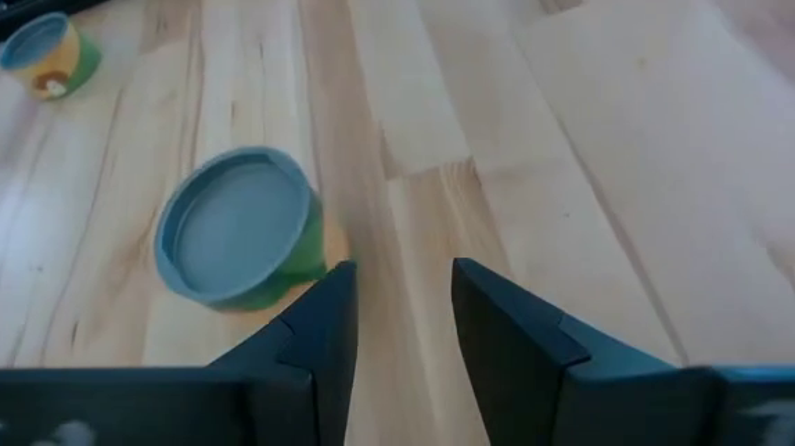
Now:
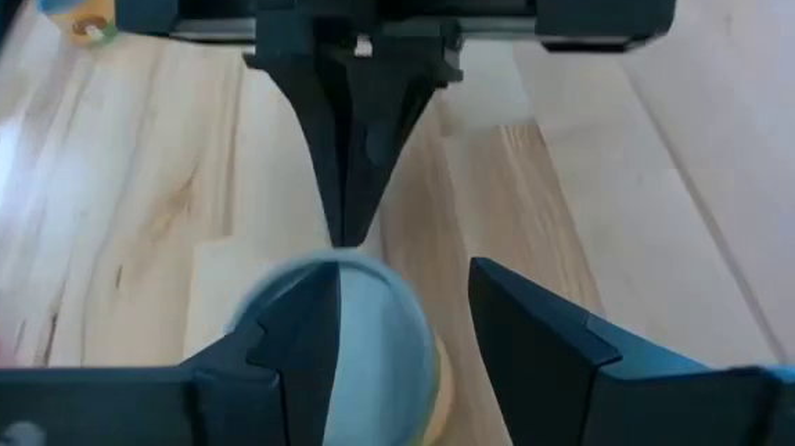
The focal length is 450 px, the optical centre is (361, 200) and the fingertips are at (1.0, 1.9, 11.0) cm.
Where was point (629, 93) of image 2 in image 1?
[557, 133]
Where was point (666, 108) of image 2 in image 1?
[590, 147]
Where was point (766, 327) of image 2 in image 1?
[676, 339]
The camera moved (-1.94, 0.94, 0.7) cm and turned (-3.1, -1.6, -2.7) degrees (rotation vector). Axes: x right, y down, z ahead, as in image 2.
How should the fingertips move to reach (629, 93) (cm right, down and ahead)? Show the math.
Match in image 1: (557, 133)
Lens distortion: small
With the camera's turn undone = (557, 133) rotated by (3.1, 1.6, 2.7) degrees = (578, 117)
Disparity in x = 578 − 629 = -51 px
Pixels from centre = 578 − 361 = 217 px
Depth = (focal length × move right − pixels from centre × move ahead) ÷ disparity = (450 × (-1.94) − 217 × 0.7) ÷ (-51) = (-873 − 151.9) ÷ (-51) = -1024.9 ÷ (-51) = 20.1 cm
Right of the camera = (x − centre x) × depth ÷ focal length = (629 − 361) × 20.1 ÷ 450 = 12.0 cm
Down from the camera = (y − centre y) × depth ÷ focal length = (93 − 200) × 20.1 ÷ 450 = -4.8 cm
From the fingertips = (right, down, depth) − fingertips = (12.0, -4.8, 20.1) − (1.0, 1.9, 11.0) = (11.0, -6.7, 9.1) cm
Between the fingers? no
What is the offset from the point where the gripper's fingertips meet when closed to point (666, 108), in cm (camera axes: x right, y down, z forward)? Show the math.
Match in image 1: (590, 147)
Lens distortion: small
With the camera's turn undone = (590, 147) rotated by (3.1, 1.6, 2.7) degrees = (611, 133)
Disparity in x = 611 − 666 = -55 px
Pixels from centre = 611 − 361 = 250 px
Depth = (focal length × move right − pixels from centre × move ahead) ÷ disparity = (450 × (-1.94) − 250 × 0.7) ÷ (-55) = (-873 − 175) ÷ (-55) = -1048 ÷ (-55) = 19.1 cm
Right of the camera ≈ 13.1 cm
Down from the camera ≈ -4.0 cm
From the fingertips = (right, down, depth) − fingertips = (13.1, -4.0, 19.1) − (1.0, 1.9, 11.0) = (12.1, -5.9, 8.1) cm
Between the fingers? no
